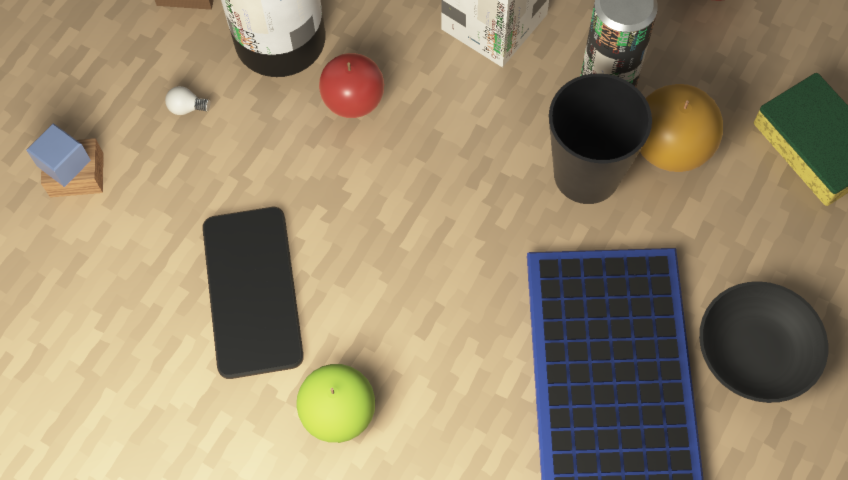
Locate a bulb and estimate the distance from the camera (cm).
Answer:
[184,101], 112.7 cm

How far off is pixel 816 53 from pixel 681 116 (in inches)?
7.77

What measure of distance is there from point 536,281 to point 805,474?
0.271m

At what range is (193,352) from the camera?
1053mm

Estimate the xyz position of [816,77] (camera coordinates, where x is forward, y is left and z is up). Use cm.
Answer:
(111.7, -35.7, 14.8)

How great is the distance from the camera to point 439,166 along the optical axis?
1.121 meters

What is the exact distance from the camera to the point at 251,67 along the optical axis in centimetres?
116.0

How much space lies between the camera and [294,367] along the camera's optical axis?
41.03 inches

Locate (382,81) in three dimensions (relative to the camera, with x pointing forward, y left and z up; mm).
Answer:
(1118, 38, 144)

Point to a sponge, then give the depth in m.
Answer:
(810, 135), 1.094 m

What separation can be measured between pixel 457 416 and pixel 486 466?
4.8 cm

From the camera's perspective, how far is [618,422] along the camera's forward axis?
1.008m

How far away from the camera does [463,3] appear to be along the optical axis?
1115 millimetres

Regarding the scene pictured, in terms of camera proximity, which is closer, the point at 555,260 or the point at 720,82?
the point at 555,260

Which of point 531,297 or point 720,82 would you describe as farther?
point 720,82

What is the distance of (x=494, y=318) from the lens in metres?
1.061

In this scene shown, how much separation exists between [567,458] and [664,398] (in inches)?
3.79

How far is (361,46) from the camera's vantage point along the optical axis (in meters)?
1.175

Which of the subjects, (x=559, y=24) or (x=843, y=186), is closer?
(x=843, y=186)
